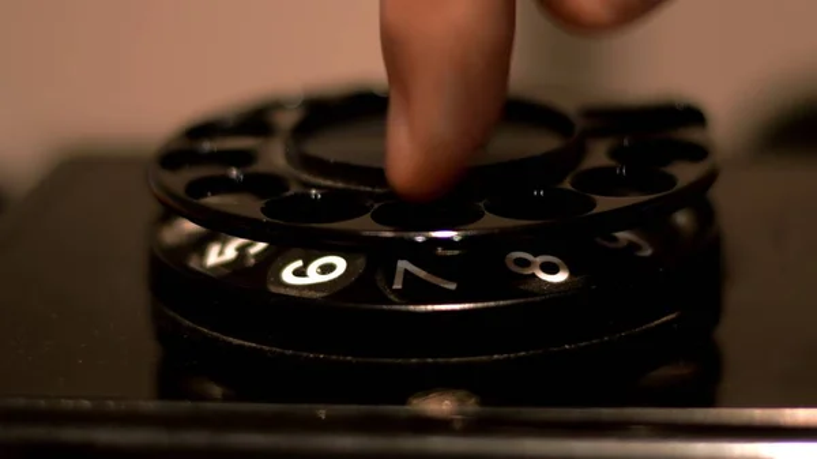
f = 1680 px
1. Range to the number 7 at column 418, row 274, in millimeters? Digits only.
209
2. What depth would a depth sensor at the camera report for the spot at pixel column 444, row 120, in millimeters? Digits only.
195
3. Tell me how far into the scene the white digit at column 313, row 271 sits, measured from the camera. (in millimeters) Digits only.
213
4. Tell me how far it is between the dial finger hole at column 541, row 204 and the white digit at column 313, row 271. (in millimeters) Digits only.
32
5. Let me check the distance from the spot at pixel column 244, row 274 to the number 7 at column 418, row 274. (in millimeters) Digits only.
23
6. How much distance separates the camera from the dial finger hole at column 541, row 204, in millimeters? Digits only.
220
